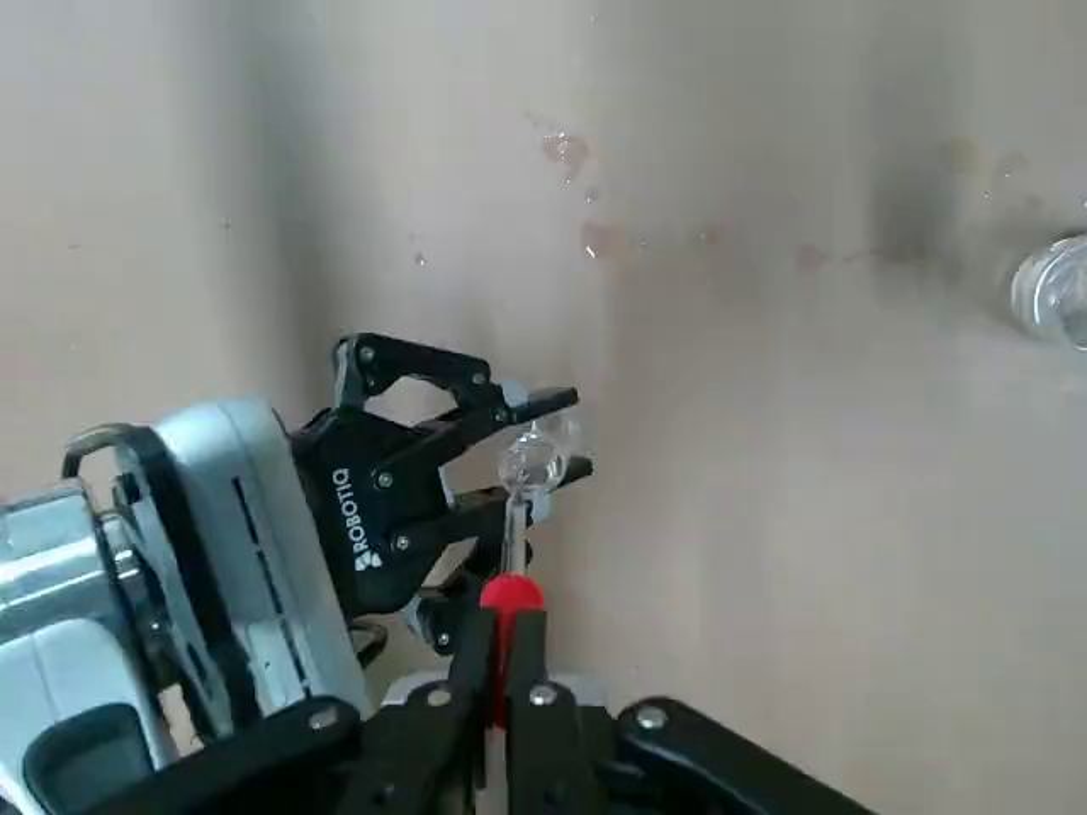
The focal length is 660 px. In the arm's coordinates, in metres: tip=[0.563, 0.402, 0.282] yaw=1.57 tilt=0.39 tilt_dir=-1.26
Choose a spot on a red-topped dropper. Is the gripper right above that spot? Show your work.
Red-topped dropper: pixel (513, 596)
Going straight down, the gripper lands at: (699, 398)
Gap right in the image ≈ 0.001 m
Gap up in the image ≈ 0.012 m (measured in the arm's xy plane; from this camera angle, the point appears below the landing spot)
Image right, in the arm's axes = (cos(yaw), sin(yaw)) = (cos(1.57), sin(1.57)) = (0.001, 1.000)
Image up, in the arm's axes = (-sin(yaw), cos(yaw)) = (-1.000, 0.001)
Move = gap right * image right + gap up * image up = 0.001 * (0.001, 1.000) + 0.012 * (-1.000, 0.001) = (-0.012, 0.001) m
Goal = tip + move = (0.563, 0.402) + (-0.012, 0.001) = (0.551, 0.403) m
Distance to move = sqrt((-0.012)^2 + 0.001^2) = 0.012 m
Lined up (within 0.02 m)? 0.012 < 0.02, so yes
